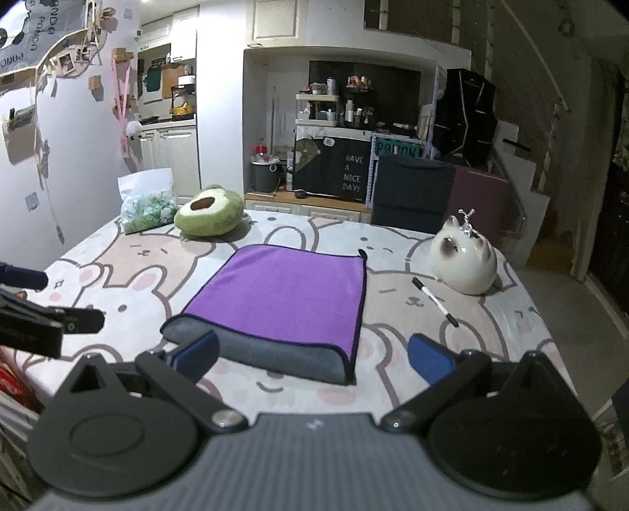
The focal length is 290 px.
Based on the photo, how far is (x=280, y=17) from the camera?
5.000ft

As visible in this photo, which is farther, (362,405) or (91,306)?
(91,306)

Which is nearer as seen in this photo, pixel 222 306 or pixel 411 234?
pixel 222 306

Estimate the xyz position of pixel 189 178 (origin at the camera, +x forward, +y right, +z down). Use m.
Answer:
(2.411, -1.133, -0.813)

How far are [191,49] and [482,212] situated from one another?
2.63 meters

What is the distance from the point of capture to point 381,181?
4.207ft

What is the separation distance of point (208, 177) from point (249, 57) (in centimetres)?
110.0

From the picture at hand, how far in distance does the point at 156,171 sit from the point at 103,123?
0.56 meters

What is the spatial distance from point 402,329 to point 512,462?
1.469ft

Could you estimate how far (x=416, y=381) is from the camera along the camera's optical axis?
375mm

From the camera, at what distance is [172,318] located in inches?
16.70

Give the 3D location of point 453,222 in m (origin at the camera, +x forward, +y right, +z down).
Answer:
(0.586, 0.306, -0.099)

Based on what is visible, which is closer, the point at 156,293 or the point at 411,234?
the point at 156,293

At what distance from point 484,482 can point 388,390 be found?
0.36 meters

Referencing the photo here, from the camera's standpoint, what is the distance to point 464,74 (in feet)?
4.90

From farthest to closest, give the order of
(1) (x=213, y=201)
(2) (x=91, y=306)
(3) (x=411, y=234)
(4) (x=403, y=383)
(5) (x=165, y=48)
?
1. (5) (x=165, y=48)
2. (3) (x=411, y=234)
3. (1) (x=213, y=201)
4. (2) (x=91, y=306)
5. (4) (x=403, y=383)

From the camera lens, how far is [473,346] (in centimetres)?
42.7

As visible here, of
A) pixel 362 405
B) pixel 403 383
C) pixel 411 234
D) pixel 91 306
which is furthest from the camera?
pixel 411 234

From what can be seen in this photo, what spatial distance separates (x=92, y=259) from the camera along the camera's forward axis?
583mm

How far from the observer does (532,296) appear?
1.77m

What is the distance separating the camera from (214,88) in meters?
1.92

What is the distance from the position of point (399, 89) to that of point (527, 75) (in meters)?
1.11

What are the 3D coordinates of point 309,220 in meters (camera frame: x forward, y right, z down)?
(0.803, -0.011, -0.130)
